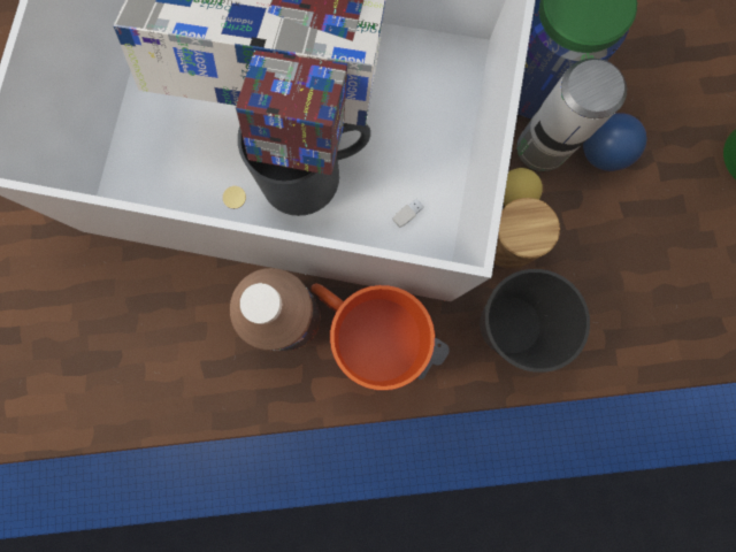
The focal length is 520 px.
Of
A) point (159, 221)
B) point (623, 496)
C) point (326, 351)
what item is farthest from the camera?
point (623, 496)

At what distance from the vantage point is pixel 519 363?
0.455m

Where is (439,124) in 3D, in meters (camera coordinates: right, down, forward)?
(0.077, -0.163, 0.568)

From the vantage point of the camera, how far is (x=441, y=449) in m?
1.146

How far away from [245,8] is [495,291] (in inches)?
12.19

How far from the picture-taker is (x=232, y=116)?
0.567 metres

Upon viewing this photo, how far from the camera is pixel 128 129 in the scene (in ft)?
1.851

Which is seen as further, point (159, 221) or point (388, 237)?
point (388, 237)

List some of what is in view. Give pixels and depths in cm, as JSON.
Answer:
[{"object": "cup", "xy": [536, 321], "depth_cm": 53.7}, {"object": "ball", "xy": [616, 143], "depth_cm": 51.4}, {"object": "cylinder", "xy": [524, 232], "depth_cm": 48.9}, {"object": "plug", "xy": [407, 213], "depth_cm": 54.4}]

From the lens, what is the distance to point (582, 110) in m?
0.434

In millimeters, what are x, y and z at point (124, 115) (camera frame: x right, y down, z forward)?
(-270, -178, 566)

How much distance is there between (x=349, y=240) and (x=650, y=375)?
1.082 ft

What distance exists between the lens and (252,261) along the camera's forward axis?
0.528 m

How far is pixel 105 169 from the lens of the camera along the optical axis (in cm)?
55.7

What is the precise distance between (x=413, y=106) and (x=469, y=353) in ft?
0.889

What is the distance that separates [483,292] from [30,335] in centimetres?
47.6

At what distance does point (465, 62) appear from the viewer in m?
0.579

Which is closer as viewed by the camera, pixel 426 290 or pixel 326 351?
pixel 426 290
